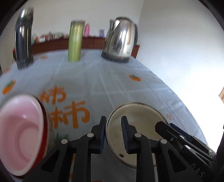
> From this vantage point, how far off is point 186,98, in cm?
103
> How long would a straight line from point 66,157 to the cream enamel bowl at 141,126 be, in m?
0.13
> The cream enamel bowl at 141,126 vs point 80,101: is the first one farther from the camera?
no
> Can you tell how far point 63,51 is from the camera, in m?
0.43
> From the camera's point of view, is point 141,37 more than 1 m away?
yes
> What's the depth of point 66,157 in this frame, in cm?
5
